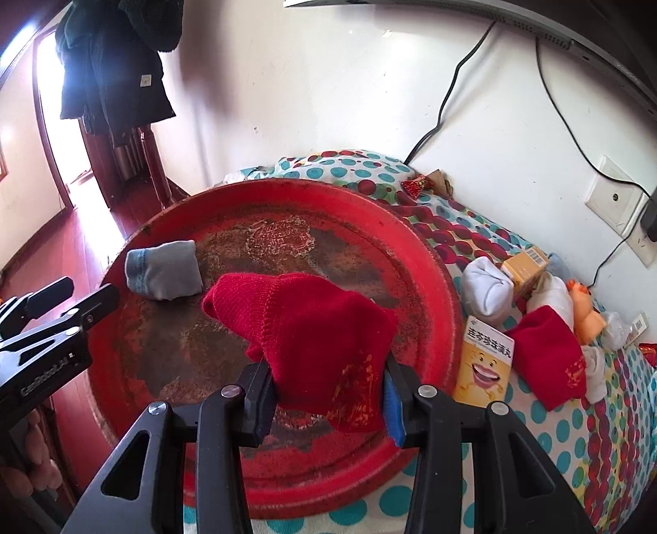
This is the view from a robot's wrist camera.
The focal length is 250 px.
**Distance between the spot at <392, 426> and the spot at <151, 442> please
In centimetres, please. Return JSON.**
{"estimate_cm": 7.5}

**Which has more distance from the camera: the spot at <151, 442> or the spot at <144, 319>? Return JSON.**
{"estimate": "spot at <144, 319>"}

**Need to know the nearer one: the spot at <160, 281> or the spot at <392, 426>. Return JSON.**
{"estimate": "spot at <392, 426>"}

**Estimate the camera's range to the spot at <256, 190>. In centimetres, please. Return JSON.**
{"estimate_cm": 27.5}

**If you measured straight from the spot at <160, 281> to the spot at <354, 383> with a ruler, what would you get (centimetres)? Return JSON.**
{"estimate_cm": 19.7}

**How far does the camera sit from the spot at <147, 277> (centimetres)? Return JSON.**
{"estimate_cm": 18.9}

**Range to the spot at <354, 383> (centimetres)? Return JSON.**
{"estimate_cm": 8.9}

**If you stretched a string from the spot at <147, 277> straight to the spot at <256, 190>, how long would it be (centimetres)? Return JSON.**
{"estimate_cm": 15.6}

